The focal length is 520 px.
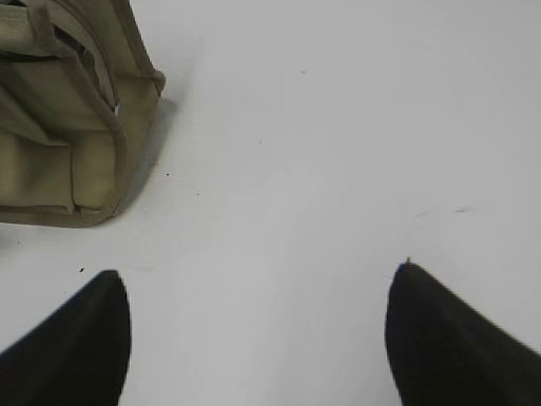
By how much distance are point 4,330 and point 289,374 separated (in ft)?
0.611

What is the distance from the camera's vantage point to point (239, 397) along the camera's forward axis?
31.5 centimetres

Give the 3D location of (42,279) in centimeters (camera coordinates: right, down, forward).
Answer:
(-15.6, 5.3, 35.6)

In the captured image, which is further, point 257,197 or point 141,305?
point 257,197

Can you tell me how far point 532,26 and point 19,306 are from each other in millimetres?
502

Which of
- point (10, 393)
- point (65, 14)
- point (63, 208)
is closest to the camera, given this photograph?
point (10, 393)

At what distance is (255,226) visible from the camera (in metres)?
0.380

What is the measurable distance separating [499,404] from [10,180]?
0.333 m

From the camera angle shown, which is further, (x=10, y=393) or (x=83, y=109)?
(x=83, y=109)

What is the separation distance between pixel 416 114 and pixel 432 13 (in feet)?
0.446

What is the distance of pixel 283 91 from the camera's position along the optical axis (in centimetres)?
45.3

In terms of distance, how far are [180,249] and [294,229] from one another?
84 millimetres

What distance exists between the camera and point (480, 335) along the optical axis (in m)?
0.087

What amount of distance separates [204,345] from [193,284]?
1.71 inches

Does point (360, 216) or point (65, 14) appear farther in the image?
point (360, 216)

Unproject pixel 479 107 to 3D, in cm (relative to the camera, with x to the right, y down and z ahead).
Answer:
(17.7, -8.1, 44.3)

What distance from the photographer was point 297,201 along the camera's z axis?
15.42 inches

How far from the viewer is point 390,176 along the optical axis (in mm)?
405

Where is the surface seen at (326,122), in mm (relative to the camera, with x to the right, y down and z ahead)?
(47, -67, 434)

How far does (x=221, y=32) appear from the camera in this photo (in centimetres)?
49.4

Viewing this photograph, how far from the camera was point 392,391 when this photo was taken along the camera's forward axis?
31.8 cm

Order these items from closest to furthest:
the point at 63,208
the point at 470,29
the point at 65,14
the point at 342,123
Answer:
the point at 65,14 < the point at 63,208 < the point at 342,123 < the point at 470,29

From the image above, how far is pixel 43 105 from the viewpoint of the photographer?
1.015 ft
